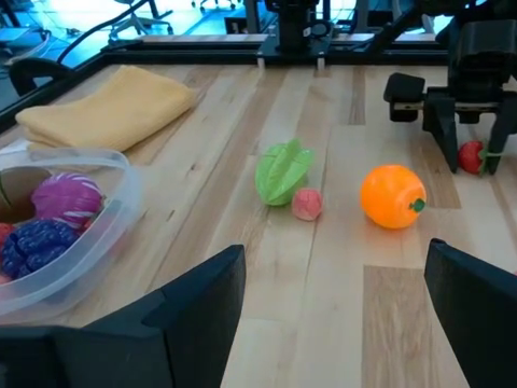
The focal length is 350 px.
Input: To wedge a folded napkin into the gap between the orange toy fruit at [391, 193] and the striped purple produce, which side of the striped purple produce should it go against, from the camera's view: left or right?
Output: Right
Input: If the robot visits the orange toy fruit at [391, 193] first and then the striped purple produce, which way does it travel between them, right or left?
Output: Left
